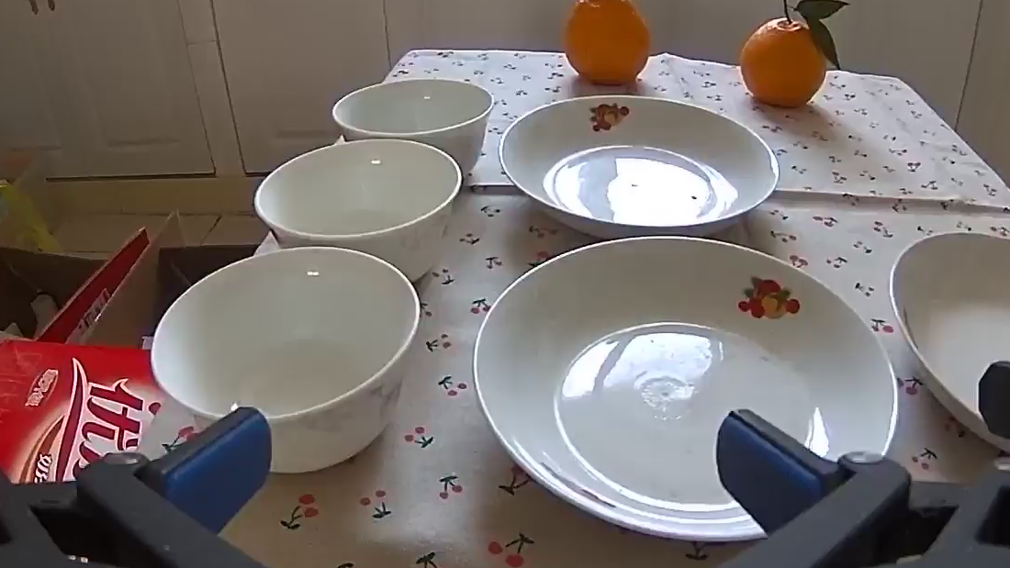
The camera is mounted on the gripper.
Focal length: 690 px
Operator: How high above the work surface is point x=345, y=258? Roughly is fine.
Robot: about 0.05 metres
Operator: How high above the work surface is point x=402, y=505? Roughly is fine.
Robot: about 0.00 metres
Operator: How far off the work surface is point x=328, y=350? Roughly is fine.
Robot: about 0.02 metres
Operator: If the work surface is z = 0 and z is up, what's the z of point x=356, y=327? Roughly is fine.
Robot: about 0.03 metres
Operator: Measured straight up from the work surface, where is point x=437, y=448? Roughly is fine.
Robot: about 0.00 metres
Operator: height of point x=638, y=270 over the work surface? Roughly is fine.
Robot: about 0.02 metres
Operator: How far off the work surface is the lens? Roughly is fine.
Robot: about 0.22 metres
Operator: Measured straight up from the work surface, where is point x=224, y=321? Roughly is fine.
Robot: about 0.04 metres
